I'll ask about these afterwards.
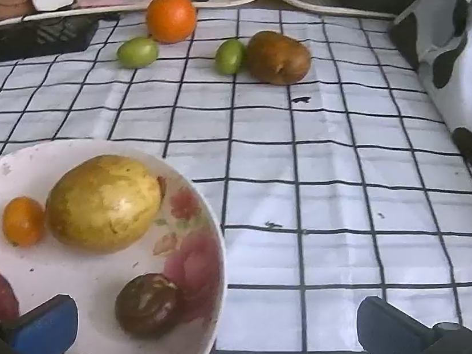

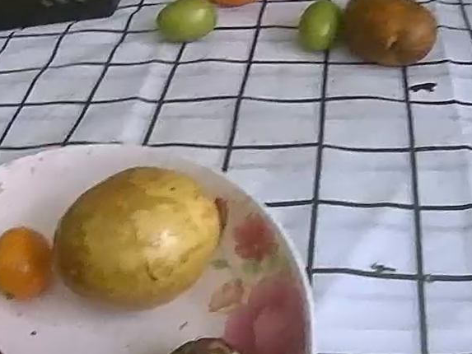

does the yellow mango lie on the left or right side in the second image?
left
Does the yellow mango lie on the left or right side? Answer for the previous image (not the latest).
left
